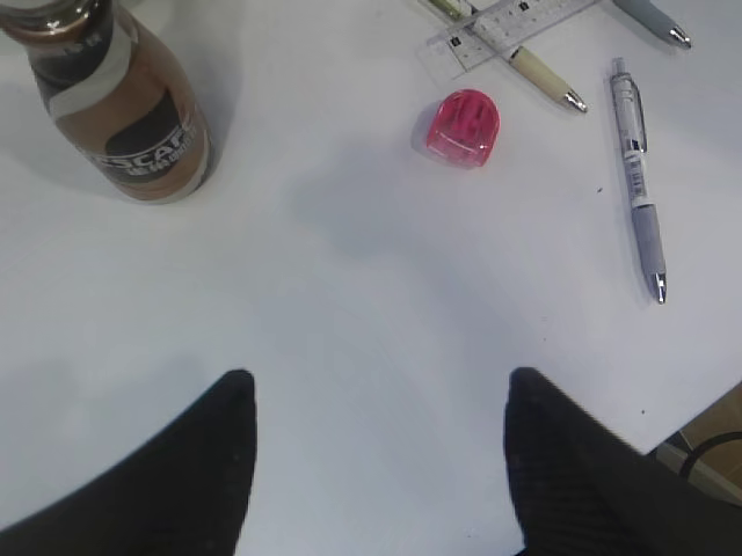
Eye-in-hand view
Input: Need depth of the bottle seen at x=117, y=93 from the camera. Roughly is fine.
Output: 22 centimetres
Input: How far should the jaws open to grab the pink pencil sharpener seen at x=465, y=127? Roughly is fine.
Output: 3 centimetres
Input: Distance of the pink pencil sharpener seen at x=465, y=127 from the lens? Roughly is fine.
Output: 32 centimetres
